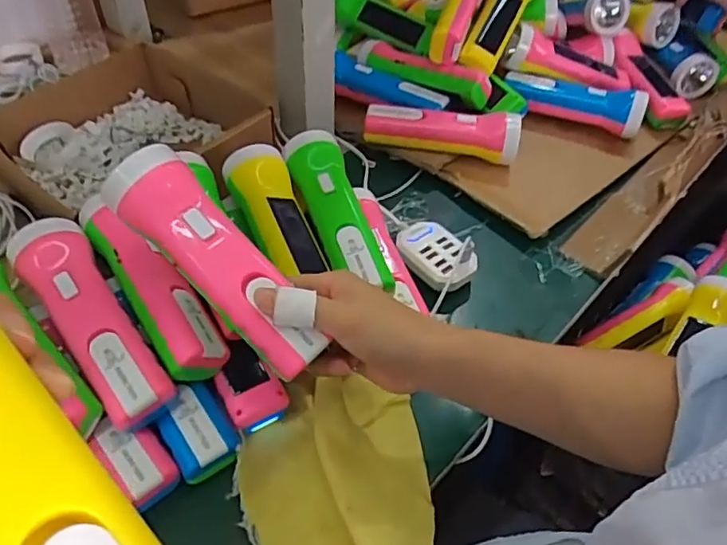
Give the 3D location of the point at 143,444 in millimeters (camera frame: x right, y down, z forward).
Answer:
(-141, 111, 373)

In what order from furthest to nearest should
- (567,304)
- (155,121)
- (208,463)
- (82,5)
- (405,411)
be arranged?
(82,5)
(155,121)
(567,304)
(405,411)
(208,463)

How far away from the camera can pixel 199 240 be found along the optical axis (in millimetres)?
341

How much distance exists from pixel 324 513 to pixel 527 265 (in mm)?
295

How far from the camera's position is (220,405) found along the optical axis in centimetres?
40.2

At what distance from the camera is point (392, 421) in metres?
0.426

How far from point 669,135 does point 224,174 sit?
0.519 meters

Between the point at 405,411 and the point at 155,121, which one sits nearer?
the point at 405,411

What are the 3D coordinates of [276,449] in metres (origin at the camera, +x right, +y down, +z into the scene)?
(-0.061, 0.125, 0.408)

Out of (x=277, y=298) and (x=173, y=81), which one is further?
(x=173, y=81)

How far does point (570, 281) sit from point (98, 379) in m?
0.404

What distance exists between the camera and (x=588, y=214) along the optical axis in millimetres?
590

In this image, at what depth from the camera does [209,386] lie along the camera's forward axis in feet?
1.337

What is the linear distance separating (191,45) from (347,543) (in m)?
0.674

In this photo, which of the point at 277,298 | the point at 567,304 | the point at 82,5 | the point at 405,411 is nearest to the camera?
the point at 277,298

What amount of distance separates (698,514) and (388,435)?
227mm

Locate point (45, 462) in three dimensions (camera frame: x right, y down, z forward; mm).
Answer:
(-74, 44, 134)

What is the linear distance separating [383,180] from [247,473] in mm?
351

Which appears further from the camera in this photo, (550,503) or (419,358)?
(550,503)

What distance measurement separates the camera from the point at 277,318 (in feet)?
1.093

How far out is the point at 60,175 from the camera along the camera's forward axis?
55.9 centimetres

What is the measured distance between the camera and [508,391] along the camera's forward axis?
371 millimetres

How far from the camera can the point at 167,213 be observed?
13.41 inches
